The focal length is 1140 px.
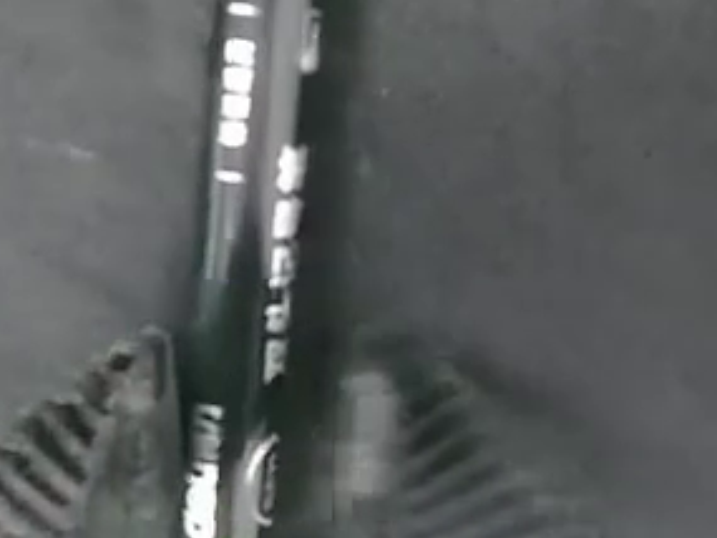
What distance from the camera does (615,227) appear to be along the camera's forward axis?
4.51 inches

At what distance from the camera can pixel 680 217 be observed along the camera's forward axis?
114 mm

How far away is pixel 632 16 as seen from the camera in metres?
0.11

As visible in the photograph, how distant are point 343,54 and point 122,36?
22 millimetres

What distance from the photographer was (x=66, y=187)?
0.377ft

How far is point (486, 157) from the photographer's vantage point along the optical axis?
113mm

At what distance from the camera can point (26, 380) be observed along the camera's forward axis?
0.401ft

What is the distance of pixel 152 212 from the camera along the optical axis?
0.377 ft

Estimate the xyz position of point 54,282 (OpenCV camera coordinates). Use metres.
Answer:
(-0.032, 0.002, 0.118)

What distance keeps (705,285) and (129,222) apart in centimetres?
5.8

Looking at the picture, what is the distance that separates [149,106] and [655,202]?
0.165 feet

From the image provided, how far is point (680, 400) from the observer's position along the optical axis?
0.12 meters

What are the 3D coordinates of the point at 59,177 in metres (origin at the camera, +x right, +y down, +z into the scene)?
(-0.031, -0.009, 0.115)

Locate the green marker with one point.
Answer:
(252, 237)

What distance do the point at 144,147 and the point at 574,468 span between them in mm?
56
